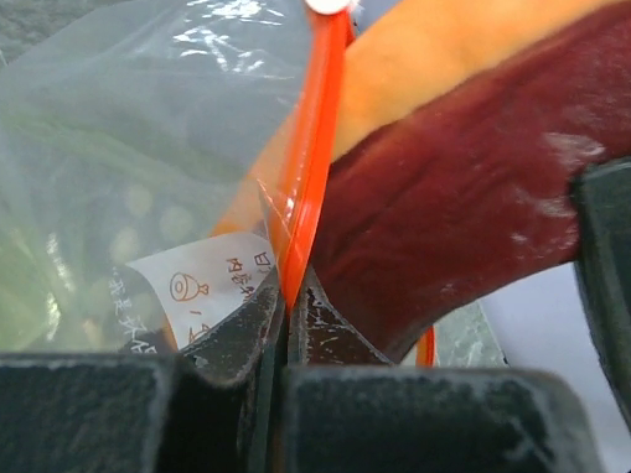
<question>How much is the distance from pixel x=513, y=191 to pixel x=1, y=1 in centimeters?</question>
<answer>55.0cm</answer>
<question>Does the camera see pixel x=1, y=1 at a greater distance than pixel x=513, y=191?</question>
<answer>yes</answer>
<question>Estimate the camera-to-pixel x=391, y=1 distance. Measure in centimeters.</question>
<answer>81.3cm</answer>
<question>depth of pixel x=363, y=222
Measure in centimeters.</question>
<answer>14.2cm</answer>
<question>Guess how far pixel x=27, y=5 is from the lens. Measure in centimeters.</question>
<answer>48.5cm</answer>
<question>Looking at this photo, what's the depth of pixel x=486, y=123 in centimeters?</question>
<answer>12.1cm</answer>
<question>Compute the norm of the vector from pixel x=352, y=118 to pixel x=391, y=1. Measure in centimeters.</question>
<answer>78.0cm</answer>
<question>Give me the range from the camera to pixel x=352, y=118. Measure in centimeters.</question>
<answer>13.6cm</answer>
